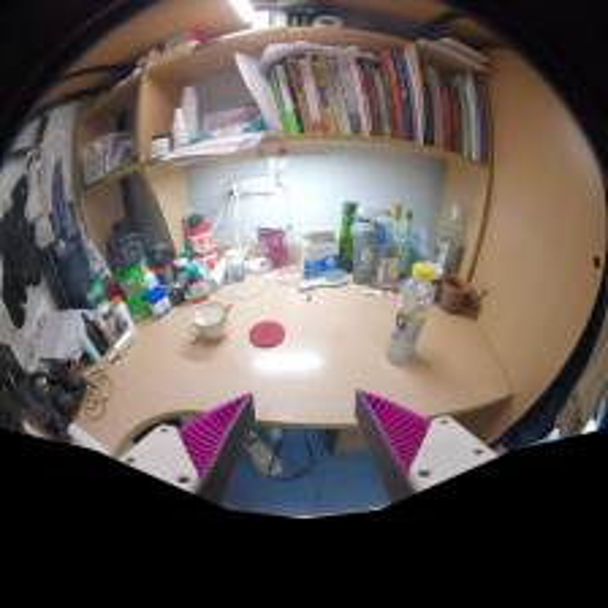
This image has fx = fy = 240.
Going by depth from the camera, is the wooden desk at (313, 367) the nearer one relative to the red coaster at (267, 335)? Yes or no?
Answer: yes
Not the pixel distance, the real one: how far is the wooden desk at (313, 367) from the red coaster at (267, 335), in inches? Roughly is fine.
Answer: approx 6 in
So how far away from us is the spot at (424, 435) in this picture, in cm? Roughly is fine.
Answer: It's roughly 8 cm from the lens.
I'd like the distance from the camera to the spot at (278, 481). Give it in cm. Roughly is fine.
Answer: Roughly 83 cm from the viewpoint.
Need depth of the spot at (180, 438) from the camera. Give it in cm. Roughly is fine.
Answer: The depth is 8 cm.
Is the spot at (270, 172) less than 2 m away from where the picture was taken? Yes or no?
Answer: yes
